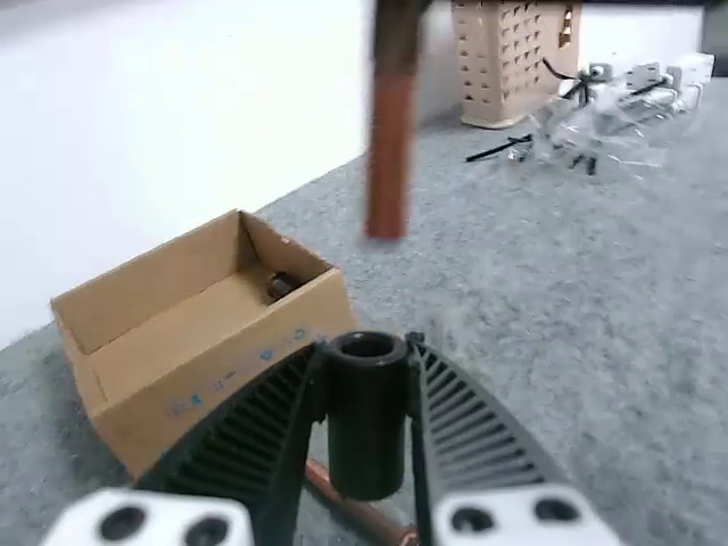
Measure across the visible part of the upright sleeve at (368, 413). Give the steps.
Real span ≈ 4.1 cm
Endpoints: (368, 331), (368, 501)
Span in pixels = 501 − 331 = 170 px
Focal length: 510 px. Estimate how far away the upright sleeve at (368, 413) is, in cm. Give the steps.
Depth = focal length × real span / span in pixels = 510 × 4.1 / 170 = 12.3 cm
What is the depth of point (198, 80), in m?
0.458
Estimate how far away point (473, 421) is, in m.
0.097
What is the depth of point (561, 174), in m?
0.454
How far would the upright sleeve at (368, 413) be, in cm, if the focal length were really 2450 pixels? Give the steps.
Depth = focal length × real span / span in pixels = 2450 × 4.1 / 170 = 59.1 cm
